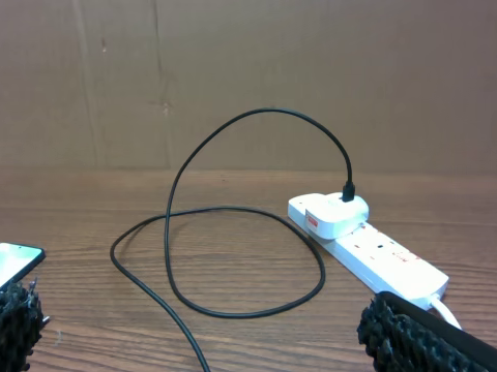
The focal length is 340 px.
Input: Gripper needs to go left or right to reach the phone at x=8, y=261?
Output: left
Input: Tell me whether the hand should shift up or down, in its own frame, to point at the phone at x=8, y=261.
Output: down
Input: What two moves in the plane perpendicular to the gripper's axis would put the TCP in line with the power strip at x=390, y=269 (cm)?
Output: right: 17.9 centimeters and down: 14.3 centimeters
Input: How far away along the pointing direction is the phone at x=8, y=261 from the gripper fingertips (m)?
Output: roughly 0.250 meters
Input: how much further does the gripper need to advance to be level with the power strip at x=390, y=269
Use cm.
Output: roughly 19.6 centimeters
